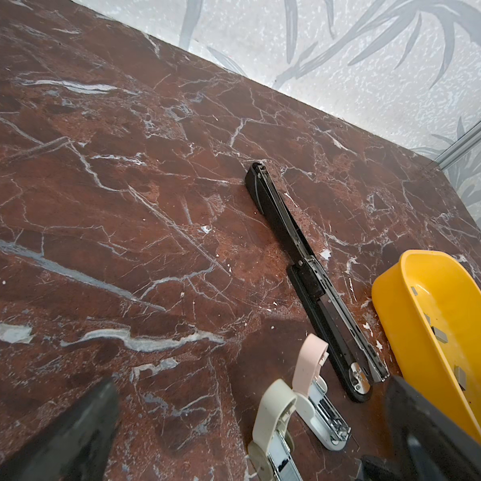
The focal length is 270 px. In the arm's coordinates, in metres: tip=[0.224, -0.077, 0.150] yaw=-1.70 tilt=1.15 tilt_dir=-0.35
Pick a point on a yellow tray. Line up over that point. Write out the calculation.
Yellow tray: pixel (427, 286)
Going straight down, the gripper lands at: (162, 426)
Gap right in the image ~ 0.372 m
Gap up in the image ~ 0.178 m
Image right, in the arm's axes = (cos(yaw), sin(yaw)) = (cos(-1.70), sin(-1.70)) = (-0.129, -0.992)
Image up, in the arm's axes = (-sin(yaw), cos(yaw)) = (0.992, -0.129)
Move = gap right * image right + gap up * image up = 0.372 * (-0.129, -0.992) + 0.178 * (0.992, -0.129) = (0.129, -0.392) m
Target = tip + move = (0.224, -0.077) + (0.129, -0.392) = (0.353, -0.469) m
Length of the move = sqrt(0.129**2 + (-0.392)**2) = 0.413 m
Lined up to begin with (within 0.02 m)? 0.413 >= 0.02, so no
